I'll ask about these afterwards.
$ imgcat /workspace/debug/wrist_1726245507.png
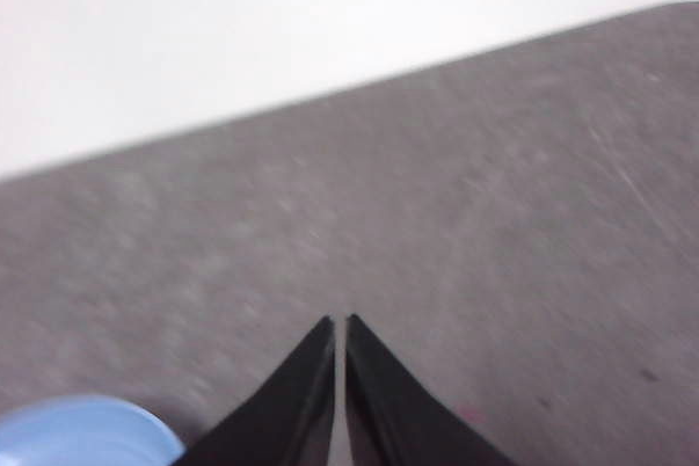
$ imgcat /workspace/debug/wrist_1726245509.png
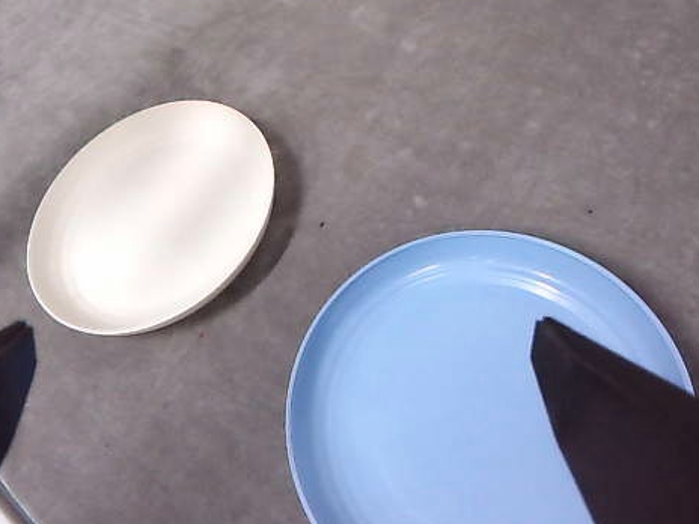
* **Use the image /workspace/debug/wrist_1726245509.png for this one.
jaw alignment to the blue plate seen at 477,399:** 0.103 m right, then 0.169 m down
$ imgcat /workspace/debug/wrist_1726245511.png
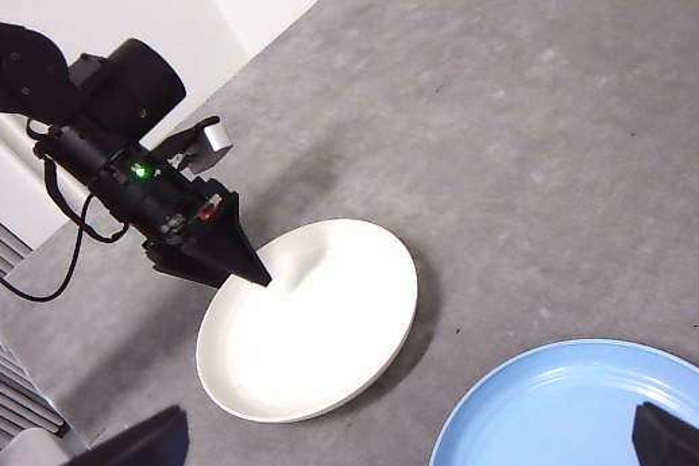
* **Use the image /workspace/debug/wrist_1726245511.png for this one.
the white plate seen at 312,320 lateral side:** Left
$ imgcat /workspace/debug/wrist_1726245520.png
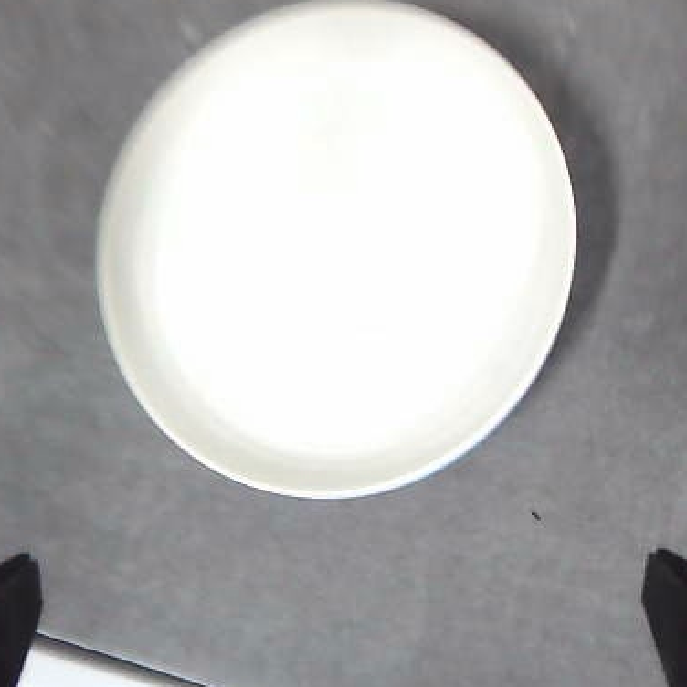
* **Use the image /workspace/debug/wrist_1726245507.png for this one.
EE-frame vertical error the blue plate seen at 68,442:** 0.157 m down
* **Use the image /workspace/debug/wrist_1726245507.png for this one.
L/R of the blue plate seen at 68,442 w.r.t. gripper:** Left
